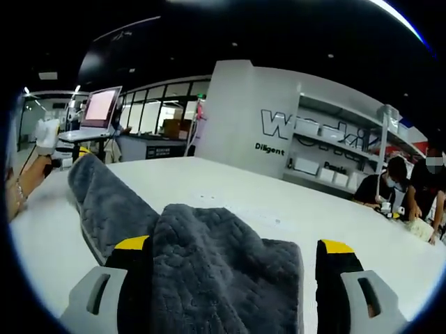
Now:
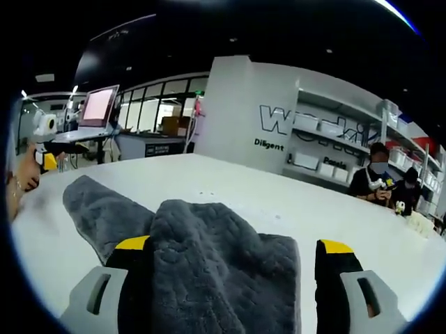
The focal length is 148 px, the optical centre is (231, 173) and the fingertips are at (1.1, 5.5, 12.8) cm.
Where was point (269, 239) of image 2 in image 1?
[272, 244]
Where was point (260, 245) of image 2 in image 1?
[263, 250]
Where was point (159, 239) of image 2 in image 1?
[163, 244]
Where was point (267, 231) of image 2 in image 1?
[269, 236]
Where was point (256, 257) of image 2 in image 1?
[260, 261]
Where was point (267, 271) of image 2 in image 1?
[272, 275]
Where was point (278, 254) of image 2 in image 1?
[281, 259]
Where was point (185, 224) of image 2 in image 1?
[188, 228]
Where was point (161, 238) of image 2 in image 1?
[165, 242]
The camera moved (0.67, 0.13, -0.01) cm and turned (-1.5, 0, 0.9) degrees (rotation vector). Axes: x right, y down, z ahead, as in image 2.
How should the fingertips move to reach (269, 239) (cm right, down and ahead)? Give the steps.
Match in image 1: (272, 244)
Lens distortion: too large to triangulate
Depth ≈ 22.2 cm
Right of the camera ≈ 6.4 cm
Down from the camera ≈ 10.9 cm
From the fingertips = (right, down, depth) − fingertips = (6.4, 10.9, 22.2) − (1.1, 5.5, 12.8) = (5.3, 5.4, 9.4) cm
Between the fingers? no
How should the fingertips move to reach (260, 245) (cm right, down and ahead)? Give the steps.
Match in image 1: (263, 250)
Lens distortion: too large to triangulate
Depth ≈ 20.6 cm
Right of the camera ≈ 4.5 cm
Down from the camera ≈ 11.2 cm
From the fingertips = (right, down, depth) − fingertips = (4.5, 11.2, 20.6) − (1.1, 5.5, 12.8) = (3.4, 5.7, 7.8) cm
Between the fingers? no
